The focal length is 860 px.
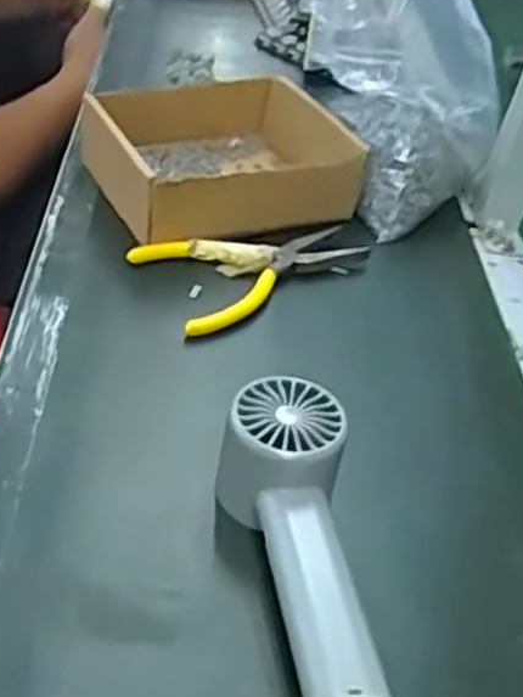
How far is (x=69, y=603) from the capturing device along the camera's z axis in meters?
0.351

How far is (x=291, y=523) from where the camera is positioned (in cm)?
38.0

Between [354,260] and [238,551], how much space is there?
10.25 inches

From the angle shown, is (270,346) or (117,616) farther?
(270,346)

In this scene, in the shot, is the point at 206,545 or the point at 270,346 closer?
the point at 206,545

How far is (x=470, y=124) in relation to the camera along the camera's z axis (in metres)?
0.673

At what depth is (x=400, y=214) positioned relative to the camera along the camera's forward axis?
2.092ft

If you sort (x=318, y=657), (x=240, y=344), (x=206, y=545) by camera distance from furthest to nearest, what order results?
(x=240, y=344)
(x=206, y=545)
(x=318, y=657)

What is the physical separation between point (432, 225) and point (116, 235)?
0.228m

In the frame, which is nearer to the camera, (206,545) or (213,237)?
(206,545)

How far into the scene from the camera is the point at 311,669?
32.0 cm

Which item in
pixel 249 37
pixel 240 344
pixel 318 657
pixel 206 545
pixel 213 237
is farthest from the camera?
pixel 249 37

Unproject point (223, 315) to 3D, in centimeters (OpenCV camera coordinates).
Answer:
(-2.4, -1.9, 51.8)

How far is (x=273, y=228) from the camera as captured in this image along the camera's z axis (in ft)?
1.997

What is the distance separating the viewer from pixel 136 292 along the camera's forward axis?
1.797 ft

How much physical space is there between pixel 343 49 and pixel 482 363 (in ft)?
0.904

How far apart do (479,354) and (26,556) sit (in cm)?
30.6

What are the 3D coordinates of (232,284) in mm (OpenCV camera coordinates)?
(-20, -42, 570)

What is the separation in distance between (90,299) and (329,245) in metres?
0.168

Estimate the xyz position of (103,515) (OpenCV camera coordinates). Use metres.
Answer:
(-0.074, 0.079, 0.395)

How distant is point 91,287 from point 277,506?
0.226 metres

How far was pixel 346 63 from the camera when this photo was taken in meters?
0.665

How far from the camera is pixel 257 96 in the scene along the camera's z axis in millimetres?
700
